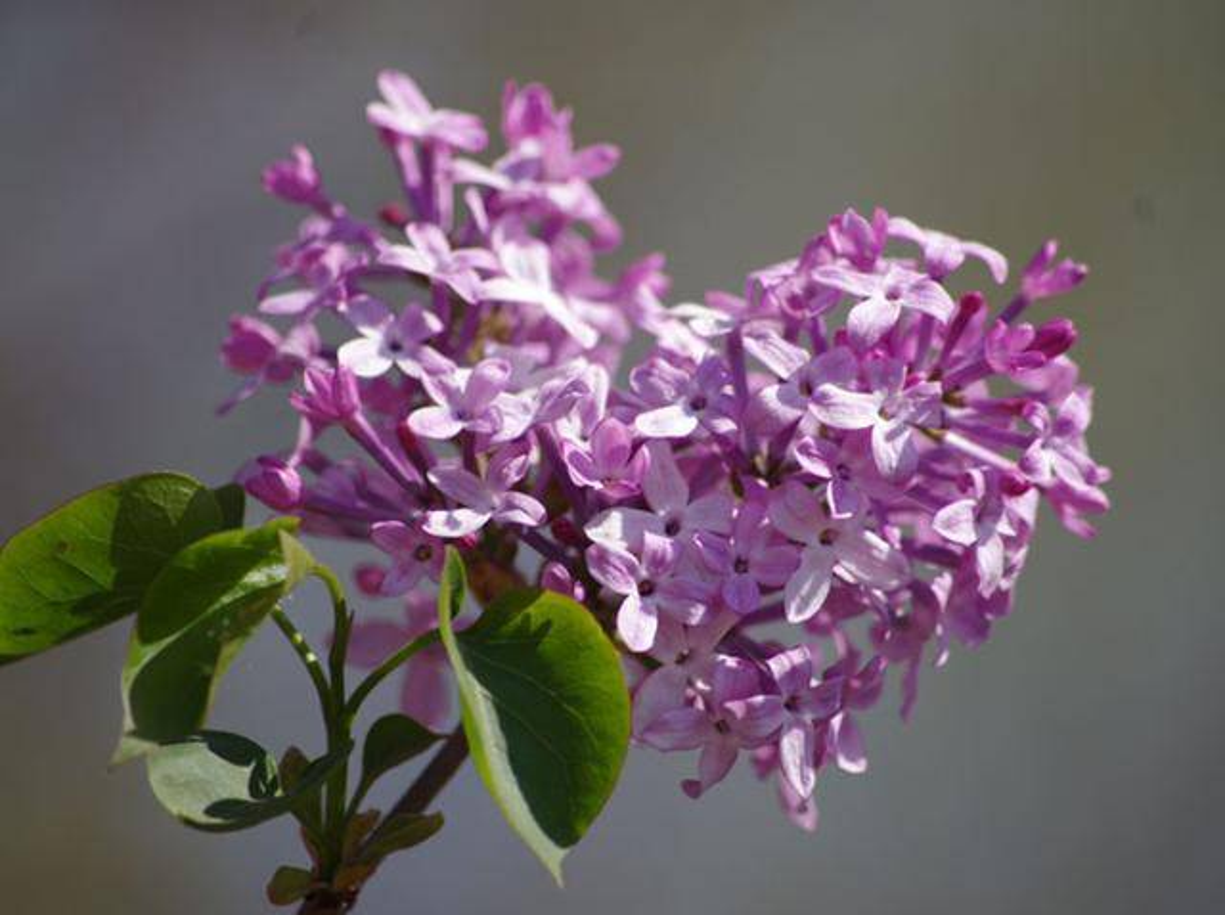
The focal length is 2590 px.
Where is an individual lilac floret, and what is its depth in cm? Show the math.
Position in the image: (885, 299)
Edge pixels: (818, 282), (952, 303)
Size in the image = √((952 - 818)² + (303 - 282)²) = 136 px
Physical size ≈ 1.6 cm
Depth = focal length · physical size / size in the image = 2590 · 1.6 / 136 = 30.5 cm
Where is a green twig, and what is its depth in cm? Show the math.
Position in the image: (307, 659)
Edge pixels: (278, 605), (330, 720)
Size in the image = √((330 - 278)² + (720 - 605)²) = 126 px
Physical size ≈ 1.5 cm
Depth = focal length · physical size / size in the image = 2590 · 1.5 / 126 = 30.8 cm
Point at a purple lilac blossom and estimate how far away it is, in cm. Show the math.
Position in the image: (690, 469)
Edge pixels: (238, 316), (1088, 531)
Size in the image = √((1088 - 238)² + (531 - 316)²) = 877 px
Physical size ≈ 10.7 cm
Depth = focal length · physical size / size in the image = 2590 · 10.7 / 877 = 31.6 cm
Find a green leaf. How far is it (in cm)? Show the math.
Position in the image: (538, 711)
Edge pixels: (458, 554), (557, 879)
Size in the image = √((557 - 458)² + (879 - 554)²) = 340 px
Physical size ≈ 3.7 cm
Depth = focal length · physical size / size in the image = 2590 · 3.7 / 340 = 28.2 cm
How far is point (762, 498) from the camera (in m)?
0.300
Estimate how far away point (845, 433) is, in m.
0.304
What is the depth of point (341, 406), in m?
0.317
